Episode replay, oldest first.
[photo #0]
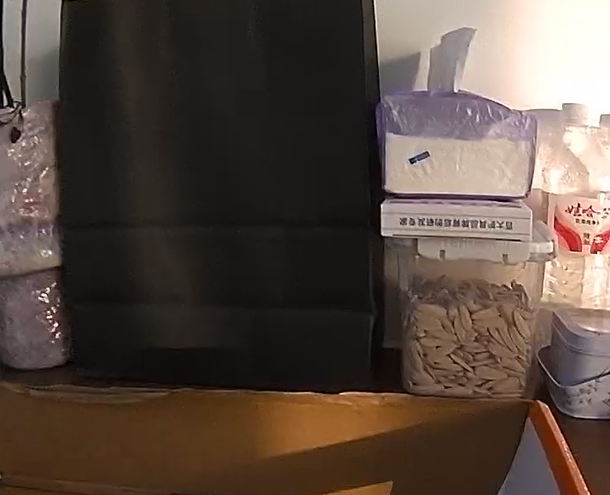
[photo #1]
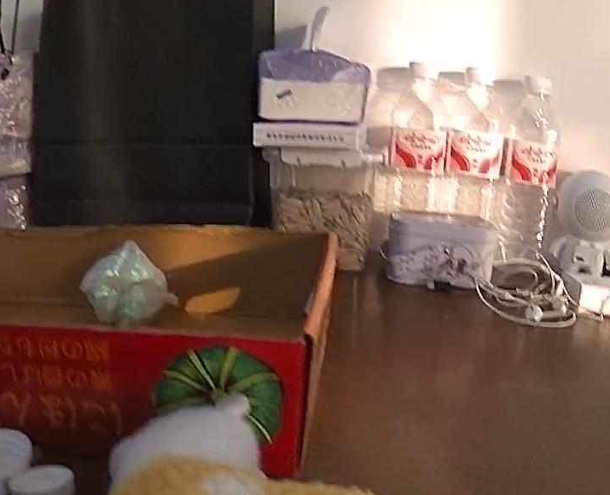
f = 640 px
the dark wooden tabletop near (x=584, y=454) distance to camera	31.4 cm
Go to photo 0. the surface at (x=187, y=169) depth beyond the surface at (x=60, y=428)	15.6 cm
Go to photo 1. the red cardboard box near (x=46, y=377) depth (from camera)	27.3 cm
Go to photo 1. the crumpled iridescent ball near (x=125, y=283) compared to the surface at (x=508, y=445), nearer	the surface at (x=508, y=445)
